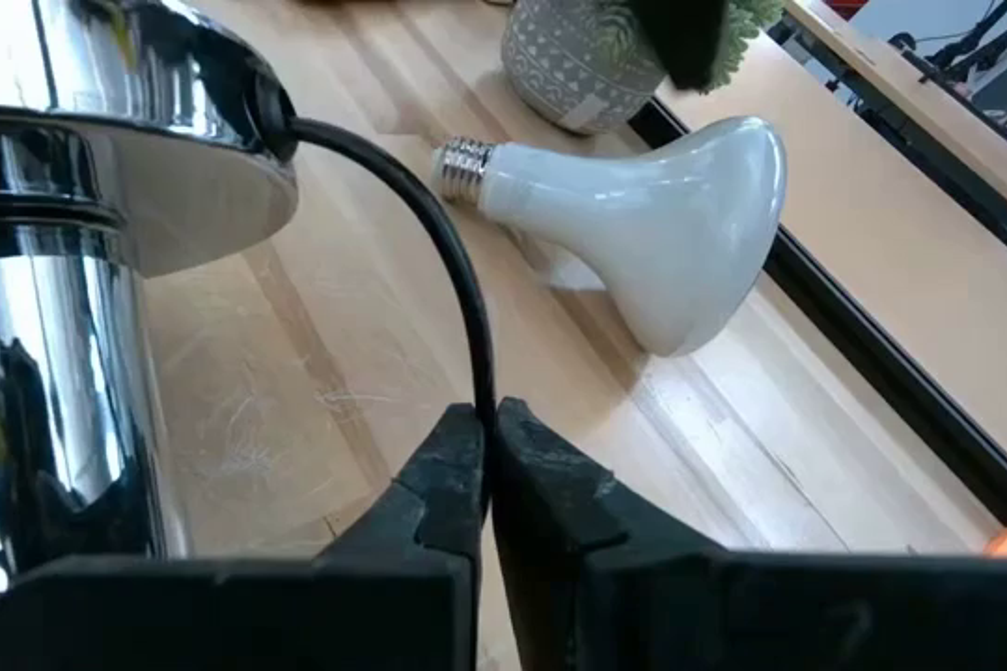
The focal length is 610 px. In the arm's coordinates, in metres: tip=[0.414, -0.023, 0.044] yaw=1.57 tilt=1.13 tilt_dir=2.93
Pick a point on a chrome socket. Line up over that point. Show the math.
Chrome socket: pixel (2, 280)
Going straight down, the gripper lands at: (376, 555)
Gap right in the image ≈ -0.075 m
Gap up in the image ≈ -0.005 m, after correcting for the viewing angle (in raw pixels, the point is above the landing spot)
Image right, in the arm's axes = (cos(yaw), sin(yaw)) = (cos(1.57), sin(1.57)) = (0.001, 1.000)
Image up, in the arm's axes = (-sin(yaw), cos(yaw)) = (-1.000, 0.001)
Move = gap right * image right + gap up * image up = -0.075 * (0.001, 1.000) + (-0.005) * (-1.000, 0.001) = (0.005, -0.075) m
Target = tip + move = (0.414, -0.023) + (0.005, -0.075) = (0.419, -0.098) m
Distance to move = sqrt(0.005^2 + (-0.075)^2) = 0.075 m
Already lined up (within 0.02 m)? 0.075 >= 0.02, so no
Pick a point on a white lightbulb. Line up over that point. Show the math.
White lightbulb: pixel (653, 196)
Going straight down, the gripper lands at: (376, 555)
Gap right in the image ≈ 0.077 m
Gap up in the image ≈ 0.123 m
Image right, in the arm's axes = (cos(yaw), sin(yaw)) = (cos(1.57), sin(1.57)) = (0.001, 1.000)
Image up, in the arm's axes = (-sin(yaw), cos(yaw)) = (-1.000, 0.001)
Move = gap right * image right + gap up * image up = 0.077 * (0.001, 1.000) + 0.123 * (-1.000, 0.001) = (-0.123, 0.077) m
Target = tip + move = (0.414, -0.023) + (-0.123, 0.077) = (0.291, 0.054) m
Distance to move = sqrt((-0.123)^2 + 0.077^2) = 0.145 m
Already lined up (within 0.02 m)? 0.145 >= 0.02, so no
